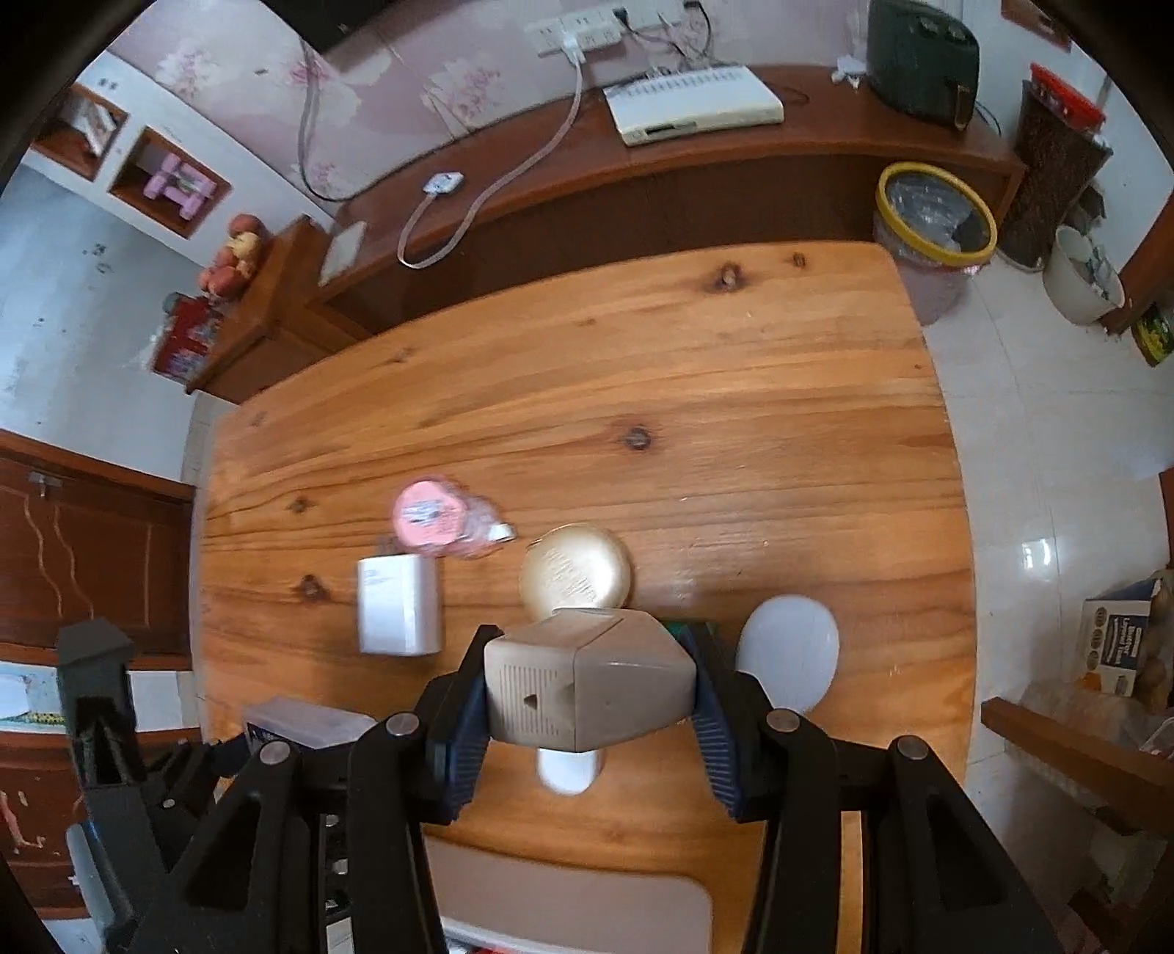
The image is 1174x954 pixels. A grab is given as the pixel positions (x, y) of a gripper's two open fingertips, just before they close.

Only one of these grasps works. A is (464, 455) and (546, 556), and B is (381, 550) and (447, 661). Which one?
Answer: B

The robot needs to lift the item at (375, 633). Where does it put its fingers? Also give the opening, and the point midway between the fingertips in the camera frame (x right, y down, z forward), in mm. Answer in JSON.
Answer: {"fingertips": [[381, 509], [473, 594]], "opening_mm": 90, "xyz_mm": [-101, 18, 252]}

